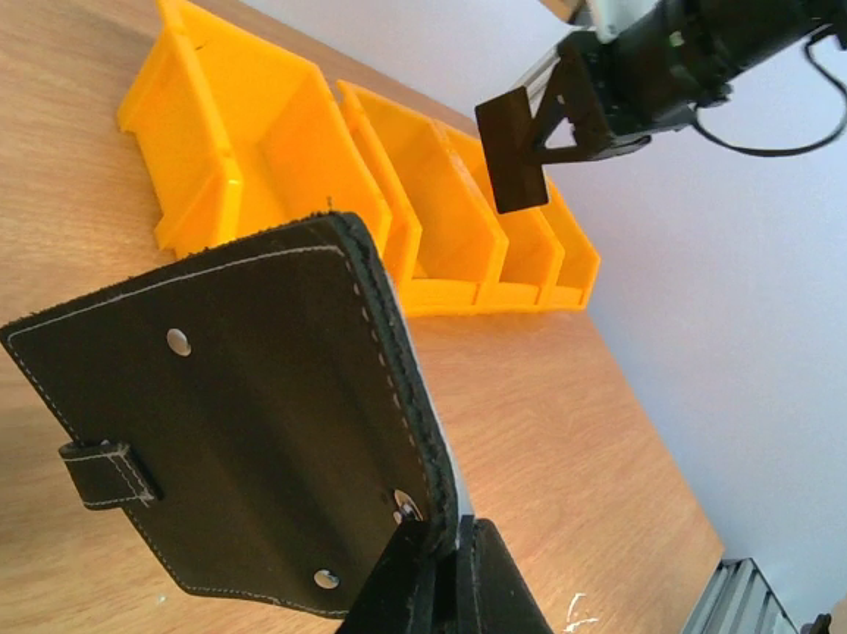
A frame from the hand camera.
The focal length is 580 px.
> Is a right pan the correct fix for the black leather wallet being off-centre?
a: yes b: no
b
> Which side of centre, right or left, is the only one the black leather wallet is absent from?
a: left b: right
b
